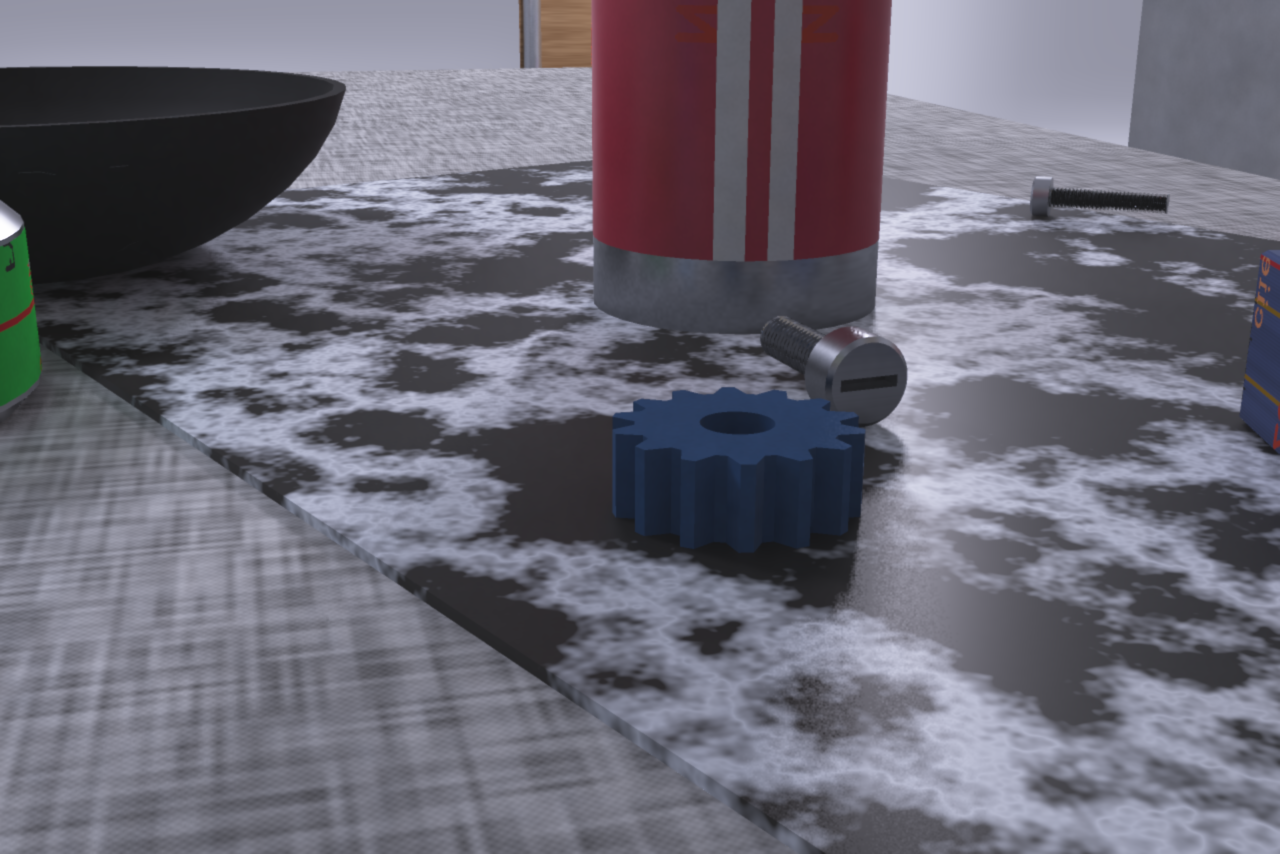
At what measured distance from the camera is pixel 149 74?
1.428 feet

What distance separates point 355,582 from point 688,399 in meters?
0.06

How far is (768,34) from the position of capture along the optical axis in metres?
0.28

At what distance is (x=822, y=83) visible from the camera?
0.29 m

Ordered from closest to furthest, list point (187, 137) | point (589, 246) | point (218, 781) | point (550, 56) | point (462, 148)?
1. point (218, 781)
2. point (187, 137)
3. point (589, 246)
4. point (462, 148)
5. point (550, 56)

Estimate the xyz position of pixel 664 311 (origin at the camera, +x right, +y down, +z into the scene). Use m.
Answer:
(0.005, -0.024, 0.304)

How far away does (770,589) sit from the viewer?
18.1cm

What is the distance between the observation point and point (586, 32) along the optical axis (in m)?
2.30

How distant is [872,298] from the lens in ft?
1.04

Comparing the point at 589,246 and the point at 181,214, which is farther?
the point at 589,246

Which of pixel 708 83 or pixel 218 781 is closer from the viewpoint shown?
pixel 218 781

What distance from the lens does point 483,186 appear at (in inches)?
19.16

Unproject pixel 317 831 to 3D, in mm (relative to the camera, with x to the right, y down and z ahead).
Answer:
(-29, 37, 134)

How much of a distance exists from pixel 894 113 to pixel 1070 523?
1.820 ft

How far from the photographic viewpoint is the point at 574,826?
13.5cm

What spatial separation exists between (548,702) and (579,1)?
2.24 m

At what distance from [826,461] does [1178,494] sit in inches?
2.21
